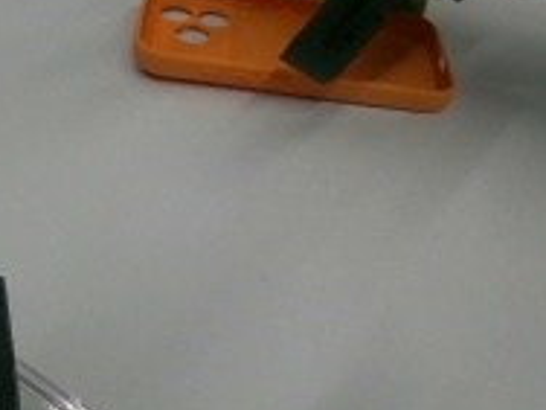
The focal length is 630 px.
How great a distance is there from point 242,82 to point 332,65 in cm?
5.1

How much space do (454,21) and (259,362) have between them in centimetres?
25.9

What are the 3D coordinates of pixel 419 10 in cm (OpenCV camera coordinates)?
(8.2, -10.8, 36.2)

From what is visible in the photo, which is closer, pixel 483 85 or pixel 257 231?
pixel 257 231

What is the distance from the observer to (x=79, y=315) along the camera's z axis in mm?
201

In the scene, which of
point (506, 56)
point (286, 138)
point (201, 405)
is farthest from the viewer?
point (506, 56)

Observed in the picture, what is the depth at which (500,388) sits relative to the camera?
20.6 cm

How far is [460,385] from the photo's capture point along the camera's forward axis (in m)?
0.20

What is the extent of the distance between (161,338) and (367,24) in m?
0.14

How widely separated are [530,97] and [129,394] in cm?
25.6

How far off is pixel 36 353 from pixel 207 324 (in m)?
0.05

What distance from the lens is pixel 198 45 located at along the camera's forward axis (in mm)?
314

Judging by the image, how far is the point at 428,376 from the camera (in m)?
0.20

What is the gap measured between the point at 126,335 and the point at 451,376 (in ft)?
0.35

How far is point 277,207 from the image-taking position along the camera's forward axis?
0.815 ft

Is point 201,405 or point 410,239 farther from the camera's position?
point 410,239

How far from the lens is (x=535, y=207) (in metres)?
0.27

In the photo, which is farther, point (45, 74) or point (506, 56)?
point (506, 56)

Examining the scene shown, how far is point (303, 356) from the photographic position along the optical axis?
0.667 ft

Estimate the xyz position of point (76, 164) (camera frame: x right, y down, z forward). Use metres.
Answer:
(-0.077, -0.016, 0.248)

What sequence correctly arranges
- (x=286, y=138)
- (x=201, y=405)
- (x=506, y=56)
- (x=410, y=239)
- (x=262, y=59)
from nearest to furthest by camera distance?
(x=201, y=405), (x=410, y=239), (x=286, y=138), (x=262, y=59), (x=506, y=56)

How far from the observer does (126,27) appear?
1.051 feet

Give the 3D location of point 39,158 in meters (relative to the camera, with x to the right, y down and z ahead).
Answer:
(-0.091, -0.018, 0.248)
